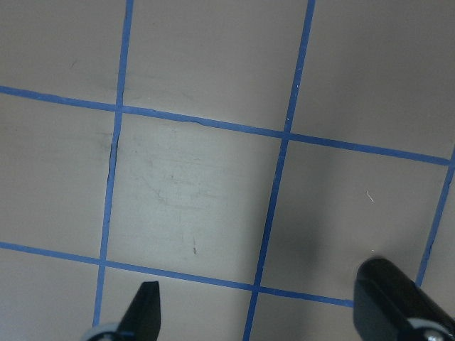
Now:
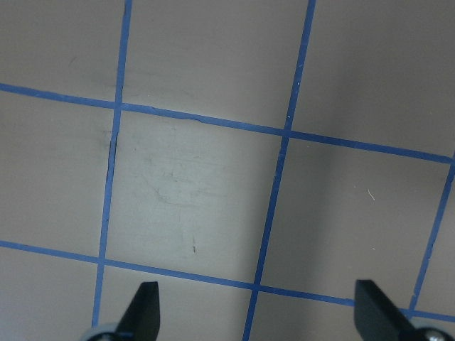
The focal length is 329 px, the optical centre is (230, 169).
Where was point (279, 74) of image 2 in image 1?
[279, 77]
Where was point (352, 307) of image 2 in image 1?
[351, 308]
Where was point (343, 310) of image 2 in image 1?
[343, 310]
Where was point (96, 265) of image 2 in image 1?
[97, 266]
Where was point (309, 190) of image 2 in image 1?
[309, 191]
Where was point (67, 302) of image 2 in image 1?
[68, 303]
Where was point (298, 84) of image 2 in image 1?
[298, 86]
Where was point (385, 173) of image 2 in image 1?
[384, 175]
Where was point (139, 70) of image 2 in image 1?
[140, 73]
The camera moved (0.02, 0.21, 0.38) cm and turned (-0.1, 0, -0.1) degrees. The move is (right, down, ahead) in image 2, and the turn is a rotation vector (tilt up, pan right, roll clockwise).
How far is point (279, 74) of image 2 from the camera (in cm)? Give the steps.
Match in image 1: (279, 77)
Lens distortion: small
Corrected for the turn = (279, 77) rotated by (0.1, 0, 0.1) degrees = (279, 76)
Shift in y = 76 - 74 = 2 px, too small to triangulate
Estimated depth ≈ 44.9 cm
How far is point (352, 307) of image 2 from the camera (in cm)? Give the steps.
Match in image 1: (351, 308)
Lens distortion: small
Corrected for the turn = (351, 308) rotated by (0.1, 0, 0.1) degrees = (351, 308)
Shift in x = 351 - 352 = -1 px, too small to triangulate
Estimated depth ≈ 50.6 cm
